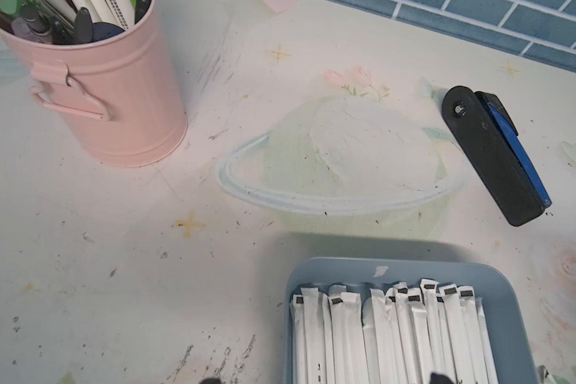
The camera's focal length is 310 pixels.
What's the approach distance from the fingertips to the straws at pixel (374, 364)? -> 98 mm
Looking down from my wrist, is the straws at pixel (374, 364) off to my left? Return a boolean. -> false
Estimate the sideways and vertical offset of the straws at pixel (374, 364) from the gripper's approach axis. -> 39 mm to the right, then 122 mm down
